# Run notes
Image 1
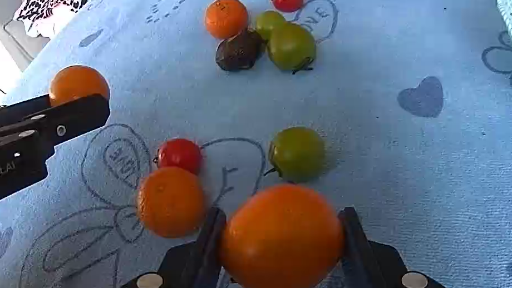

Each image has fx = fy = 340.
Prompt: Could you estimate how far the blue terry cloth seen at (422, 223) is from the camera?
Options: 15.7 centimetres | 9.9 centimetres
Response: 15.7 centimetres

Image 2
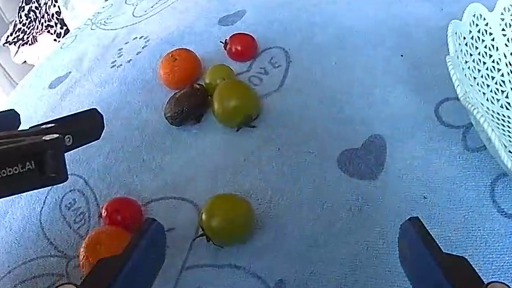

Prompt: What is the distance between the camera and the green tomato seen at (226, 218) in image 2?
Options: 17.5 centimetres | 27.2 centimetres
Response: 17.5 centimetres

